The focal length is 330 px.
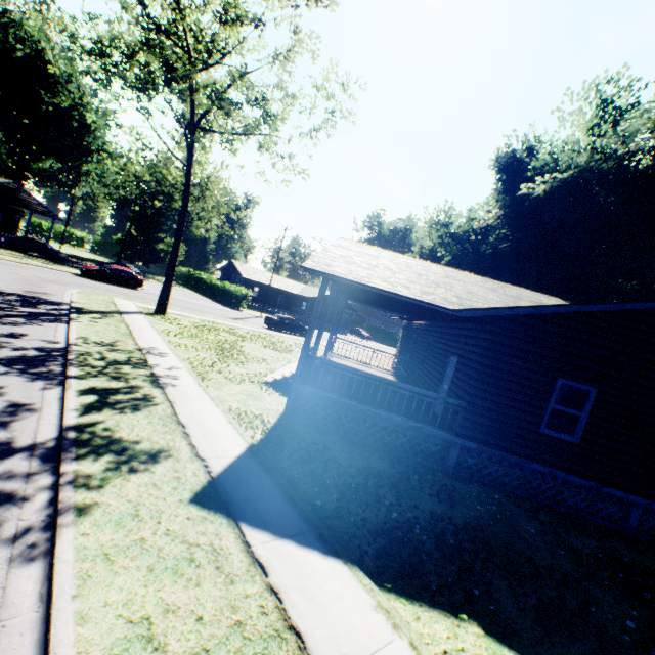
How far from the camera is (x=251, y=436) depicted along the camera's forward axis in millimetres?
7957

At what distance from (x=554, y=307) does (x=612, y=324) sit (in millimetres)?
1961

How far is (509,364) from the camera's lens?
918cm

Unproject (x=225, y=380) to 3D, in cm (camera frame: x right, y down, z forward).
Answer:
(-368, 190, 1182)

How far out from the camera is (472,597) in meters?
4.94

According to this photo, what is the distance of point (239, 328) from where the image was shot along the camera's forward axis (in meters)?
26.1

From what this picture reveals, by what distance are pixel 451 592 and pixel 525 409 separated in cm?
585

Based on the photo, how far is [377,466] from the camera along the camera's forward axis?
27.8 ft

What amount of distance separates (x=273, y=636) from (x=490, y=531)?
18.0 feet

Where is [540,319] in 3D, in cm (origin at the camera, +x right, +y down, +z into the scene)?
(590, -21, 906)

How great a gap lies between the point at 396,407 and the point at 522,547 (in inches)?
197

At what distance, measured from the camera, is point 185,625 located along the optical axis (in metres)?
3.26

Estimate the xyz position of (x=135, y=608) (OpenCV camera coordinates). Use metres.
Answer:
(-1.92, 2.81, 3.28)

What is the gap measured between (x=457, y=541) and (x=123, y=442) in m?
6.53

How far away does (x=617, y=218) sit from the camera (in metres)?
20.7

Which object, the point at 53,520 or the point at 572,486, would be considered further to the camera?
the point at 572,486

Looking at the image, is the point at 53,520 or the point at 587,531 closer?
the point at 53,520

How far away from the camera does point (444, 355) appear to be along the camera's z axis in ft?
43.0

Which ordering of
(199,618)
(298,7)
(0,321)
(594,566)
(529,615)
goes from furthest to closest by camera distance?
(298,7) > (0,321) > (594,566) > (529,615) > (199,618)

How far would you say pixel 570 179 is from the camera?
738 inches

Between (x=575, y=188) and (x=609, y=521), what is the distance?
61.1 ft

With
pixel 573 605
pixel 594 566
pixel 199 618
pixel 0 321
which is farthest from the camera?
pixel 0 321

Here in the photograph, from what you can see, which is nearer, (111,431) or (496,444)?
(111,431)
